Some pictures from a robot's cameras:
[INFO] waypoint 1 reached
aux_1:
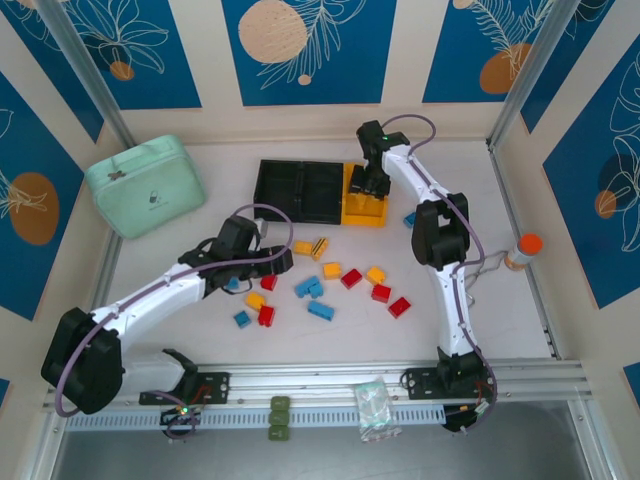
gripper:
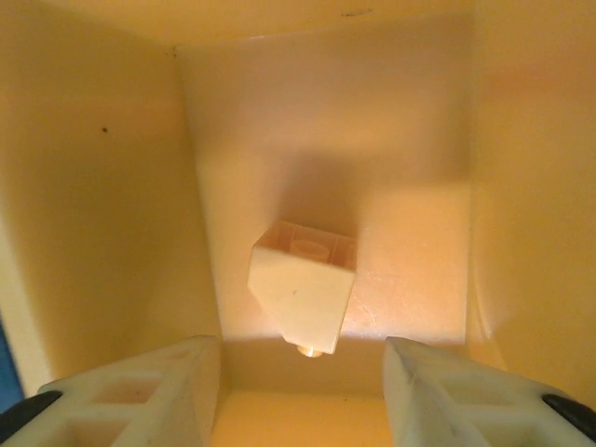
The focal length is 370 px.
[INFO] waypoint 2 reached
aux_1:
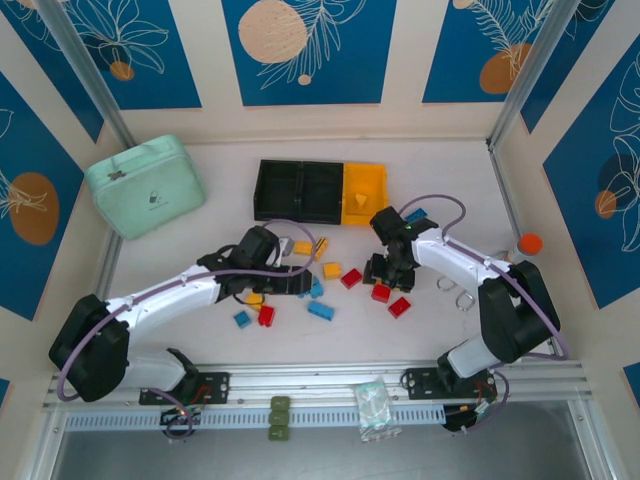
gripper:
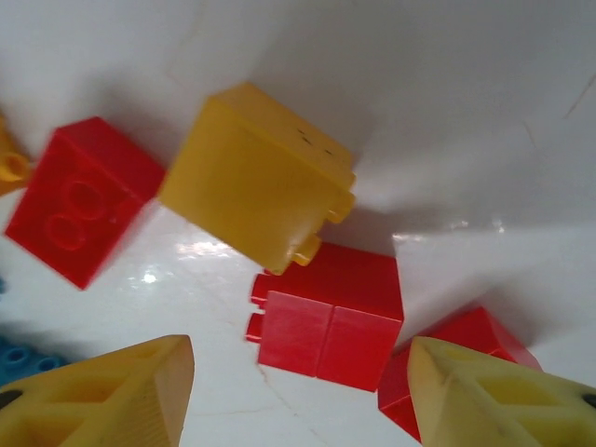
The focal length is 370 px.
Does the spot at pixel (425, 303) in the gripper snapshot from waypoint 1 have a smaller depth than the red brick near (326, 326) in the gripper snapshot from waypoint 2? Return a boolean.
false
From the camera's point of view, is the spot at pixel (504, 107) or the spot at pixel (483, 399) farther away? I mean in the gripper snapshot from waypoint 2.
spot at pixel (504, 107)
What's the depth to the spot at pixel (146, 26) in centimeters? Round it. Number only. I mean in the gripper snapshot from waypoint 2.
11
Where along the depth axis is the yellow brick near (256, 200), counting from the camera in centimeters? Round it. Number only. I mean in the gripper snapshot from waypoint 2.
9
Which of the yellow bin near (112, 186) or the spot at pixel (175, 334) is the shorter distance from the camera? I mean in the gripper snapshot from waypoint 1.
yellow bin near (112, 186)
